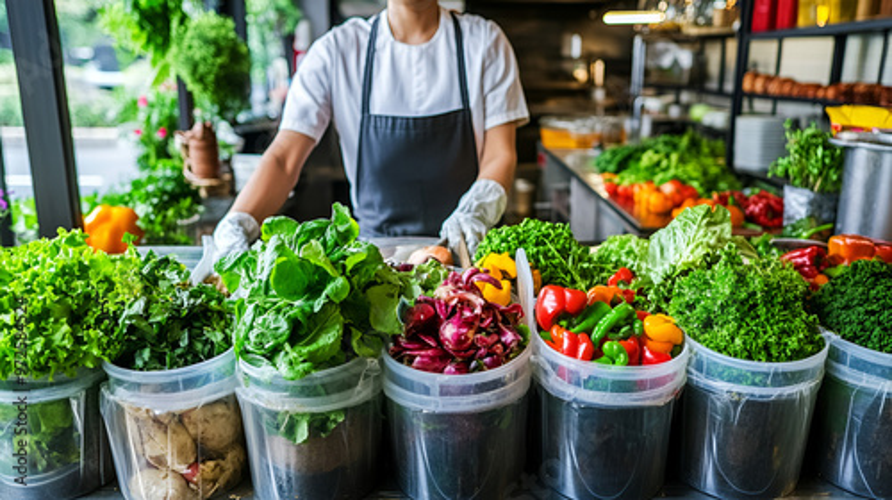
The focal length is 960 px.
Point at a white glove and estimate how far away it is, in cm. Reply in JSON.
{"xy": [475, 215], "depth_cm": 186.7}
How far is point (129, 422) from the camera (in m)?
1.22
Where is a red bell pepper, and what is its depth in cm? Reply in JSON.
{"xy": [557, 304], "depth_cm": 130.1}
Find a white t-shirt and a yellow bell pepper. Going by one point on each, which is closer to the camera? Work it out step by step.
White t-shirt: pixel (404, 81), depth ~ 219.2 cm
Yellow bell pepper: pixel (111, 227), depth ~ 199.2 cm
Depths: 199.2 < 219.2
Closer: yellow bell pepper
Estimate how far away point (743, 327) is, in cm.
122.7
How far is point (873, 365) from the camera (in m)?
1.23
